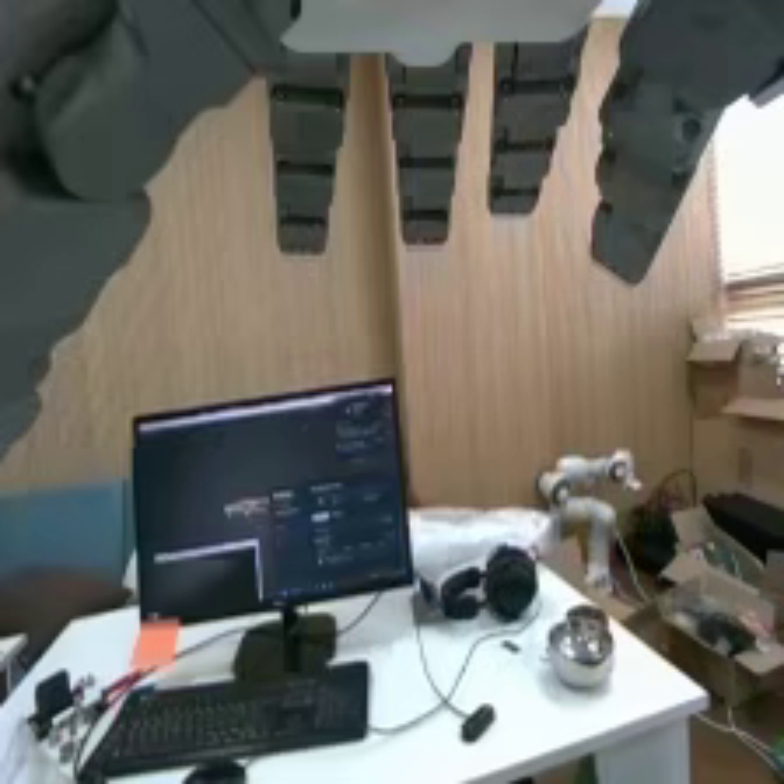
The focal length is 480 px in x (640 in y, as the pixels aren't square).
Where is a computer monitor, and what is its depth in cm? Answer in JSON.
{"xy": [288, 502], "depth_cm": 97.4}
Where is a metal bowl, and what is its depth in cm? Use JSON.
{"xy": [582, 656], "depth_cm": 79.4}
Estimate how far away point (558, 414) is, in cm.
292.9
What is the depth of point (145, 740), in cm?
76.3
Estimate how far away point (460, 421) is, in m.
2.70
